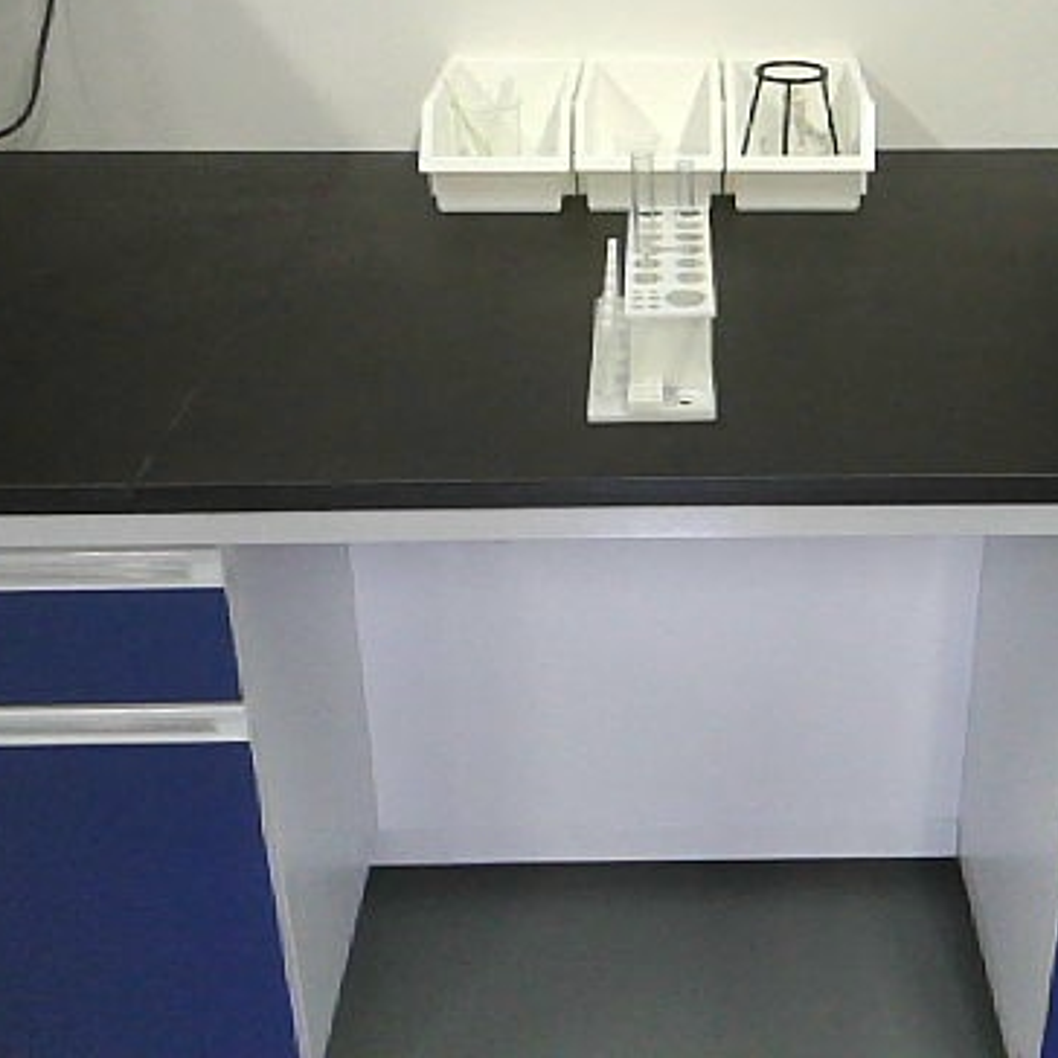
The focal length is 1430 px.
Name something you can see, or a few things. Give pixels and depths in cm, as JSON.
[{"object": "clear glass beaker", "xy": [483, 117], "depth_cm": 162.6}, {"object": "clear glass flask", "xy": [792, 117], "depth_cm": 160.3}, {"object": "black wire tripod stand", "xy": [789, 82], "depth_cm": 162.9}, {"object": "white test tube rack", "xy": [655, 329], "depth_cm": 109.2}]
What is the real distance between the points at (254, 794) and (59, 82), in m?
0.919
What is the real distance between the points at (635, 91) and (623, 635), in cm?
61.5
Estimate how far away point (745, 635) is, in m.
1.532
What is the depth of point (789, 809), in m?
1.641
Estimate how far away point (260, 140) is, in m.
1.696
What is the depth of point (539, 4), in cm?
162.4
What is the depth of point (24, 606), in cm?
109.8
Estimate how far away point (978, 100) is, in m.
1.661
